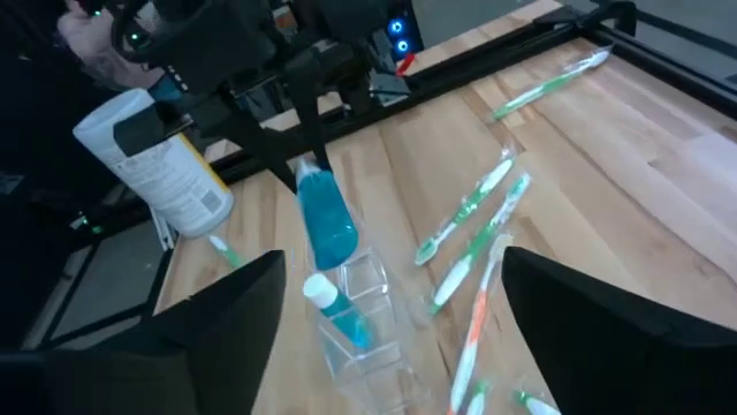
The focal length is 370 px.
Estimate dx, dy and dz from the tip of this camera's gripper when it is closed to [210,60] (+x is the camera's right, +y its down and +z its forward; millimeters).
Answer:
(-84, -88, 70)

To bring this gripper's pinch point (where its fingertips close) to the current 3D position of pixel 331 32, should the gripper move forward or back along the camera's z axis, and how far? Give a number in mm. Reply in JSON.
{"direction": "forward", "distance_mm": 117}

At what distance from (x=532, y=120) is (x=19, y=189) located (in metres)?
0.816

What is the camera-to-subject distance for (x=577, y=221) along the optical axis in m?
0.368

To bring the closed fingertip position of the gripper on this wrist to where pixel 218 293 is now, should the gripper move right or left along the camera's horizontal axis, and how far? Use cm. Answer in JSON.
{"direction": "left", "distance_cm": 4.1}

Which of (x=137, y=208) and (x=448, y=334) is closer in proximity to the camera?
(x=448, y=334)

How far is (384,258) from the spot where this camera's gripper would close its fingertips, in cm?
32.3

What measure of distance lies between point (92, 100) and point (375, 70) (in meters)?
0.432

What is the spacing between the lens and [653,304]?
0.239 ft

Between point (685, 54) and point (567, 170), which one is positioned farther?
point (685, 54)

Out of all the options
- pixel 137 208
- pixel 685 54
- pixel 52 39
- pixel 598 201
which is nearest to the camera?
pixel 598 201

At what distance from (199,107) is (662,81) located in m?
0.523

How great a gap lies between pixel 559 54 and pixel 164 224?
0.673 meters

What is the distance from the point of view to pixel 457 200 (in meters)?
0.447

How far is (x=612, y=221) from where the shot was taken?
35.4 centimetres

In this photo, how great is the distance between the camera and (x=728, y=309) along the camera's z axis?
0.899 feet

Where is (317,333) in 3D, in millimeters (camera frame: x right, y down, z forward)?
(-49, 134, 394)

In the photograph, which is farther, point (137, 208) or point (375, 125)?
point (137, 208)

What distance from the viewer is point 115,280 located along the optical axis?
2150 millimetres

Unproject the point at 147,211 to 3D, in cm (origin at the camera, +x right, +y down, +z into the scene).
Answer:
(-40.0, 1.1, 69.2)

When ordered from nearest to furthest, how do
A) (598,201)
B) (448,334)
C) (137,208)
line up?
(448,334), (598,201), (137,208)

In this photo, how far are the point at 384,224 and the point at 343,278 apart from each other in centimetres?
8.5

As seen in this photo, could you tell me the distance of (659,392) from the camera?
6.1cm

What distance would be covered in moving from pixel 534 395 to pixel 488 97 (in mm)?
422

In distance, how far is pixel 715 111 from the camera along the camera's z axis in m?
0.395

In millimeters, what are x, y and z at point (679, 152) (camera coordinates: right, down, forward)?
(321, -53, 377)

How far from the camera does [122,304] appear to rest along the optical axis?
6.408 feet
